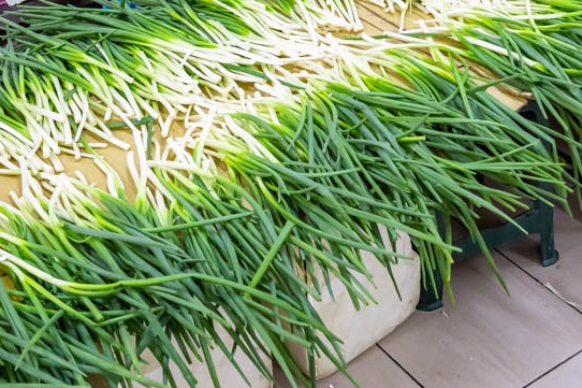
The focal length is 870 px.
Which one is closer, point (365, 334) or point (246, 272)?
point (246, 272)

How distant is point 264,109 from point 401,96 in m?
0.22

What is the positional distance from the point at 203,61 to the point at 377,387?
74 centimetres

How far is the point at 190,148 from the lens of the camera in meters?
1.33

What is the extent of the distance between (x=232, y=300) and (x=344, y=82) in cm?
49

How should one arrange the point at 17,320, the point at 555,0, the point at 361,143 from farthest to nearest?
the point at 555,0, the point at 361,143, the point at 17,320

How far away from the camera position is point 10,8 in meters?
2.64

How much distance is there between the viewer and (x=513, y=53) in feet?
4.81

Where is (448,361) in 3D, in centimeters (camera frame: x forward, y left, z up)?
(180, -33, -35)

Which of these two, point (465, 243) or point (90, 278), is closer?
point (90, 278)

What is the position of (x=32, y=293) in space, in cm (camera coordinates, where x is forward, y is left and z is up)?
(108, 31, -12)

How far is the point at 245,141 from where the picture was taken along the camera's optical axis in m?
1.32

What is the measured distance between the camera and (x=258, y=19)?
1630mm

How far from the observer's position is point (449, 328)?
188cm

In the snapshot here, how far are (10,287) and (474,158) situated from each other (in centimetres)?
68

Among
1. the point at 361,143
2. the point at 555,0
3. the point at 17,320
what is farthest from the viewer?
the point at 555,0

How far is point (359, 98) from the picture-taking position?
1.37 m

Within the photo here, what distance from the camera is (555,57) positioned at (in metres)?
1.46

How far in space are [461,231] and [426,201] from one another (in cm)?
91

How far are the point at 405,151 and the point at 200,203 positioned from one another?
0.32 meters

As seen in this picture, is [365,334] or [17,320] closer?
[17,320]

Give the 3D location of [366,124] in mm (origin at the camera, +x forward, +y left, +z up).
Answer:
(1329, -117, 108)

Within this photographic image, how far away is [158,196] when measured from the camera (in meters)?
1.25
